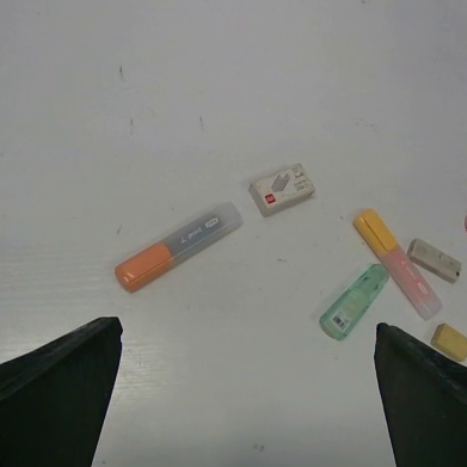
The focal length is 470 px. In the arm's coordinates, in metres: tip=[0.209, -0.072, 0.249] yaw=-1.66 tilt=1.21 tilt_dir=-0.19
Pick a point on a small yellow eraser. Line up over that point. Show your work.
Small yellow eraser: at (448, 340)
Where the gripper would land: (178, 390)
Offset right in the picture ≈ 0.241 m
Offset up in the picture ≈ 0.051 m
Picture right, in the arm's axes = (cos(yaw), sin(yaw)) = (cos(-1.66), sin(-1.66)) = (-0.089, -0.996)
Picture up, in the arm's axes = (-sin(yaw), cos(yaw)) = (0.996, -0.089)
Move = offset right · picture right + offset up · picture up = 0.241 · (-0.089, -0.996) + 0.051 · (0.996, -0.089) = (0.029, -0.245) m
Goal = tip + move = (0.209, -0.072) + (0.029, -0.245) = (0.238, -0.317) m
Distance to move = √(0.029² + (-0.245)²) = 0.247 m
Lined up before the move (within 0.02 m)? 0.247 ≥ 0.02, so no
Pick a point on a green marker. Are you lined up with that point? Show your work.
Green marker: at (344, 313)
Where the gripper would land: (178, 390)
Offset right in the picture ≈ 0.137 m
Offset up in the picture ≈ 0.069 m
Picture right, in the arm's axes = (cos(yaw), sin(yaw)) = (cos(-1.66), sin(-1.66)) = (-0.089, -0.996)
Picture up, in the arm's axes = (-sin(yaw), cos(yaw)) = (0.996, -0.089)
Move = offset right · picture right + offset up · picture up = 0.137 · (-0.089, -0.996) + 0.069 · (0.996, -0.089) = (0.057, -0.143) m
Goal = tip + move = (0.209, -0.072) + (0.057, -0.143) = (0.266, -0.215) m
Distance to move = √(0.057² + (-0.143)²) = 0.154 m
Lined up (within 0.02 m)? 0.154 ≥ 0.02, so no
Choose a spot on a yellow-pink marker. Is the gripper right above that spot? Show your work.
Yellow-pink marker: at (368, 223)
Where the gripper would land: (178, 390)
Offset right in the picture ≈ 0.164 m
Offset up in the picture ≈ 0.156 m
Picture right, in the arm's axes = (cos(yaw), sin(yaw)) = (cos(-1.66), sin(-1.66)) = (-0.089, -0.996)
Picture up, in the arm's axes = (-sin(yaw), cos(yaw)) = (0.996, -0.089)
Move = offset right · picture right + offset up · picture up = 0.164 · (-0.089, -0.996) + 0.156 · (0.996, -0.089) = (0.141, -0.177) m
Goal = tip + move = (0.209, -0.072) + (0.141, -0.177) = (0.350, -0.249) m
Distance to move = √(0.141² + (-0.177)²) = 0.226 m
Lined up (within 0.02 m)? 0.226 ≥ 0.02, so no
